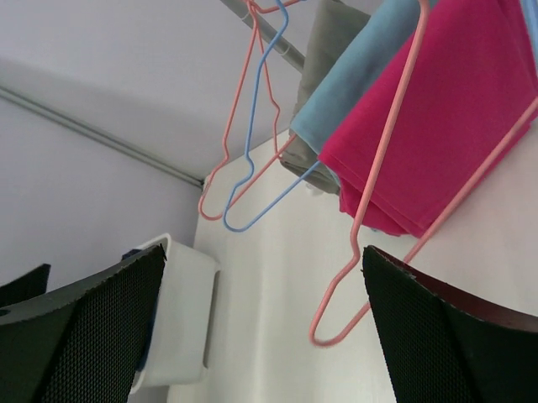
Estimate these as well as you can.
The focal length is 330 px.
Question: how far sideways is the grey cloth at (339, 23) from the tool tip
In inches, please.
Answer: Best guess: 4.0 inches to the right.

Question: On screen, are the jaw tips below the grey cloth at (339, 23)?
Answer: Yes.

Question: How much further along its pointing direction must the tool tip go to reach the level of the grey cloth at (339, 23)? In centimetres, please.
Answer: 39.8 centimetres in the pointing direction.

